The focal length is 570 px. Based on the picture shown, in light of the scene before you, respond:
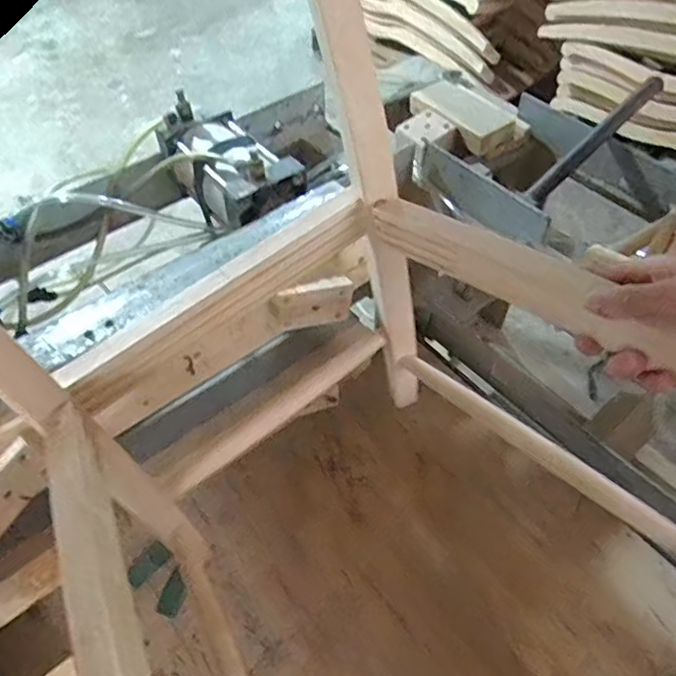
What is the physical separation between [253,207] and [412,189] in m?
0.308

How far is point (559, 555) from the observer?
2.861 feet

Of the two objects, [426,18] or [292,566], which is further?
[426,18]

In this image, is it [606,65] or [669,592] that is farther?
[606,65]

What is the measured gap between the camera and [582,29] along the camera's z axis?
1780 mm

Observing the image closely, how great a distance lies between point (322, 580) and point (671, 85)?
5.708 feet

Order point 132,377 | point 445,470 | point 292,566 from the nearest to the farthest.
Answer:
1. point 132,377
2. point 292,566
3. point 445,470

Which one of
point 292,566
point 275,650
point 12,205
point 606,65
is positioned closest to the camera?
point 275,650

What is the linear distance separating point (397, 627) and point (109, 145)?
90.35 inches

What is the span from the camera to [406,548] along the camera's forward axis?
0.886 metres

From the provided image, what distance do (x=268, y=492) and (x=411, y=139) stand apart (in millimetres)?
634

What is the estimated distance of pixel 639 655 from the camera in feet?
2.575

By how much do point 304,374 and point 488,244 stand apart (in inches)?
18.40

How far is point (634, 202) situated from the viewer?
0.911m

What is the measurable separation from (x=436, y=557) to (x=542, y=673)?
201 millimetres

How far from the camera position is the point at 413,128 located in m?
0.949

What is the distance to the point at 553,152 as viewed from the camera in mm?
992

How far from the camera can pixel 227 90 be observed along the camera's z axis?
2.638 meters

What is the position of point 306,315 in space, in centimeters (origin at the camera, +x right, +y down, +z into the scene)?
(-3.6, -2.6, 66.9)

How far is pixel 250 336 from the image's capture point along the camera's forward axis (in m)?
0.679

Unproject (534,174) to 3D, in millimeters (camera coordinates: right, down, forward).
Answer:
(335, -279, 978)

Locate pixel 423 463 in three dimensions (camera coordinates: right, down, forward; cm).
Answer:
(14.5, 21.1, 96.5)

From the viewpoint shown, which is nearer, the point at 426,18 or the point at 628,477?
the point at 628,477
